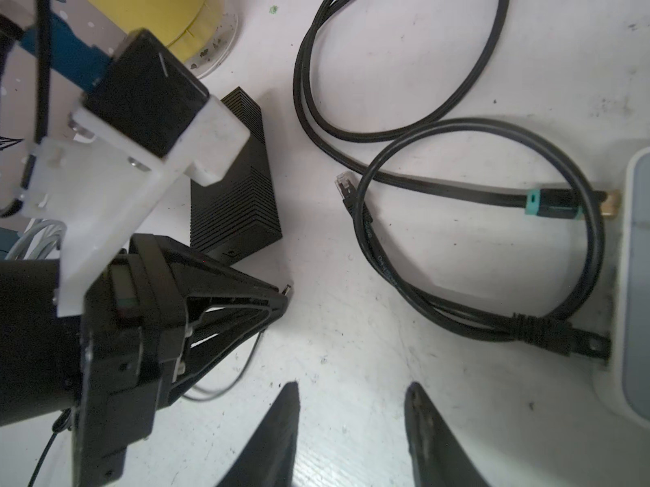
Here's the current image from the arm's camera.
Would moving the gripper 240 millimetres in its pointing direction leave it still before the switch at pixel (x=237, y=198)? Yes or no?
No.
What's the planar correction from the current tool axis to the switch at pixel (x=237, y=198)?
84 millimetres to the left and 21 millimetres up.
